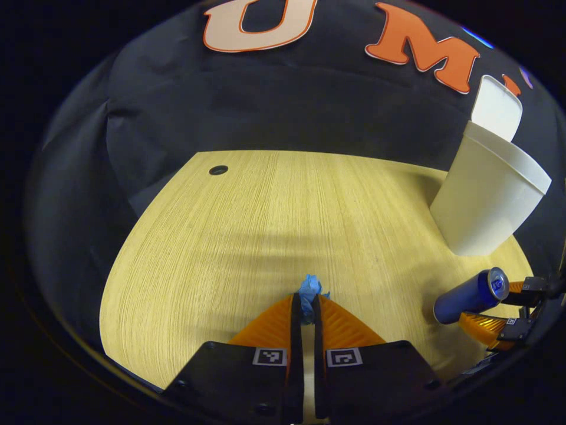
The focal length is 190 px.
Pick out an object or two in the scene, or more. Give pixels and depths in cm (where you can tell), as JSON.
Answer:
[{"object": "wooden table", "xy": [260, 224], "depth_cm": 32.0}, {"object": "bin", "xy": [484, 201]}]

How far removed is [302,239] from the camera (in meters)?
0.296

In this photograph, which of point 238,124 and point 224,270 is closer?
point 224,270

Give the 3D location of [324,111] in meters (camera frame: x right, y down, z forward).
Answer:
(0.094, -0.283, 0.398)

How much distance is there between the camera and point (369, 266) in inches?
9.95

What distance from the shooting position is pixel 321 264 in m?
0.260

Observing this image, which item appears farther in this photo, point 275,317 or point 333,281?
point 333,281

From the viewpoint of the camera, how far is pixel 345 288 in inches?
8.97

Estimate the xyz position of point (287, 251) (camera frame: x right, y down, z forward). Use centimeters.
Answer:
(0.6, 6.6, 27.9)

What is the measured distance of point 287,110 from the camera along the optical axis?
42.1 centimetres

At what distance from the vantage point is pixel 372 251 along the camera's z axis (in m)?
0.273

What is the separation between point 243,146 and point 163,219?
0.323 metres

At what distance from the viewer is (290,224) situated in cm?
32.1

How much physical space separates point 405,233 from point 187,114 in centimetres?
60.9

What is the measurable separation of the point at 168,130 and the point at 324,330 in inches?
23.53

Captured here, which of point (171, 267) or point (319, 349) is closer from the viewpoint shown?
point (319, 349)

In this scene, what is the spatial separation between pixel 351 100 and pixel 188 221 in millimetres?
453

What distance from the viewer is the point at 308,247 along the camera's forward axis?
0.930 feet
